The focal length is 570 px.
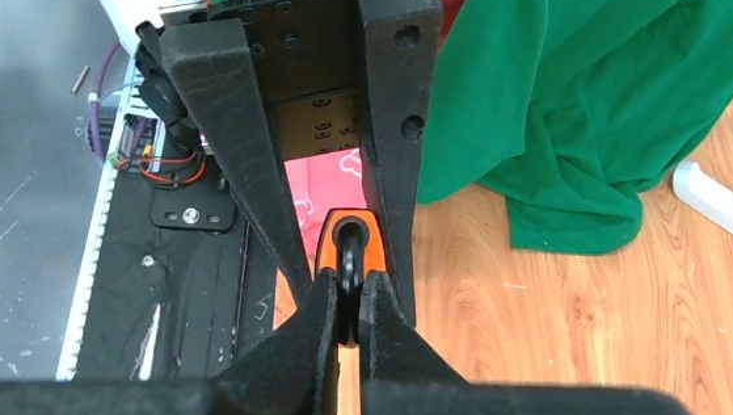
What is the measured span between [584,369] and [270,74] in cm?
41.9

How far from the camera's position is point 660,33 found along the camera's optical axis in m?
0.495

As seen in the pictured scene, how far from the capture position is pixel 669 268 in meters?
0.529

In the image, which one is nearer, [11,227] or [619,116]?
[11,227]

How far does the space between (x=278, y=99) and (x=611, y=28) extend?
345 mm

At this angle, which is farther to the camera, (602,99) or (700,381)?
(602,99)

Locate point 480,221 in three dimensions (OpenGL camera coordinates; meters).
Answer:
(0.107, -0.013, -0.527)

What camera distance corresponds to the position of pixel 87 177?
496 millimetres

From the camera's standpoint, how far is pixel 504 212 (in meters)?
0.533

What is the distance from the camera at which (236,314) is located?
0.465 metres

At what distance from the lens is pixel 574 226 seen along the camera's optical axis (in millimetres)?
521

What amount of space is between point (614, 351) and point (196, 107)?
0.457 metres

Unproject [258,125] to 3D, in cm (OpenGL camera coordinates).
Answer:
(-3.0, 2.3, -15.9)

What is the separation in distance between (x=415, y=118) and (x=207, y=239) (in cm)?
35.0

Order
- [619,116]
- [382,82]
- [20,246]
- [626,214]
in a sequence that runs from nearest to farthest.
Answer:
[382,82] → [20,246] → [626,214] → [619,116]

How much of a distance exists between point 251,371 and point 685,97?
0.550 m

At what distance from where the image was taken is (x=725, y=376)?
492 millimetres

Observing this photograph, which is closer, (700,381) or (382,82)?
(382,82)

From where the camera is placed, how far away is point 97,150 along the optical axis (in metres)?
0.507

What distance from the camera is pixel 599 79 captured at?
0.538 metres

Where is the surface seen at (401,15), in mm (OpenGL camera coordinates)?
(9, 49, -144)

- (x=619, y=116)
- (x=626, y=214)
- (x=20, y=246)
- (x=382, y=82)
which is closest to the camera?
(x=382, y=82)

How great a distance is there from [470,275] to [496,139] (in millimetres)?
167
